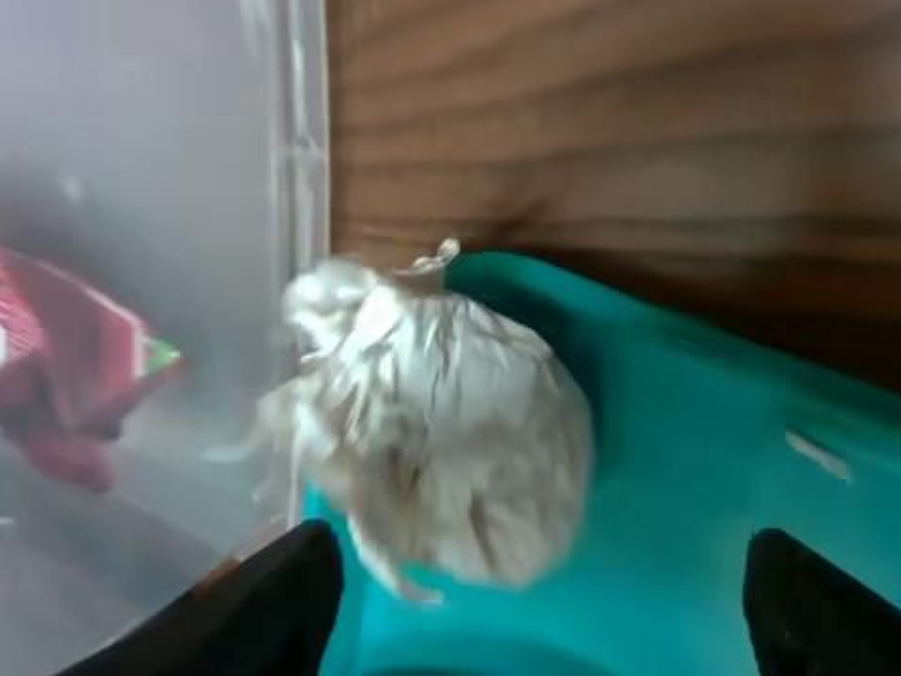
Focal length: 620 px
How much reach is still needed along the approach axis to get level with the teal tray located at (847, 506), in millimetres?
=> 17 millimetres
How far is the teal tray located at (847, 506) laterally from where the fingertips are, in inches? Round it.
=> 2 inches right
